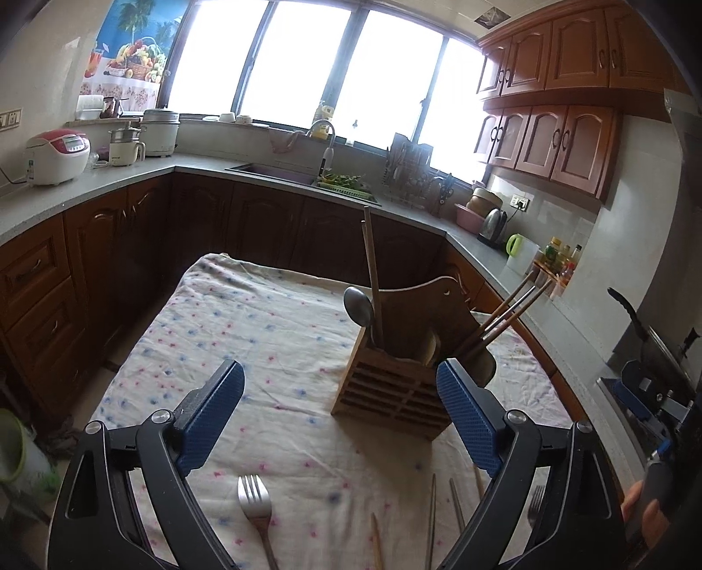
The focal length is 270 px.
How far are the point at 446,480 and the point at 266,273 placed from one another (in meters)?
0.474

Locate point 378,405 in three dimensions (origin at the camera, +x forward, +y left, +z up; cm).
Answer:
(28.1, -4.6, -13.1)

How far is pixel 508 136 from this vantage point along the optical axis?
3.842 ft

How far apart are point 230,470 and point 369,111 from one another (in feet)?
6.626

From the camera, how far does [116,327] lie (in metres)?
0.945

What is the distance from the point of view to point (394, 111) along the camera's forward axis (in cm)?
160.3

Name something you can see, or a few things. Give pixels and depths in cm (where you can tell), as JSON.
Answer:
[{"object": "dish rack", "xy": [412, 175], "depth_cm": 147.7}, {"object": "pan handle", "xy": [632, 315]}, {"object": "rice cooker", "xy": [57, 155]}, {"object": "cloth-covered table", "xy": [245, 333], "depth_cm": 37.8}, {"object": "wooden utensil holder", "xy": [390, 394], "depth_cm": 27.0}, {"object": "metal fork", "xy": [256, 504], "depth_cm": 17.4}]

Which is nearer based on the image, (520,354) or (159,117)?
(520,354)

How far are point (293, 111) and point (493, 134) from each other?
1.364 m

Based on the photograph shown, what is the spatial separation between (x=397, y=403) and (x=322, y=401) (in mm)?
95

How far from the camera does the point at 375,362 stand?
0.254 m

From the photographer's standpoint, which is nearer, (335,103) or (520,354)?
(520,354)

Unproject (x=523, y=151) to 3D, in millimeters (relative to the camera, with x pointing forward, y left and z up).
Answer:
(1032, -966, 711)

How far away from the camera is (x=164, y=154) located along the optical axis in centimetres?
126.0

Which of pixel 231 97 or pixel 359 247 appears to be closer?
pixel 359 247

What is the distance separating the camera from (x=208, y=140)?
4.949 ft

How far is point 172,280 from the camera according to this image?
1400mm

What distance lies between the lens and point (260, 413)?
27.3 centimetres
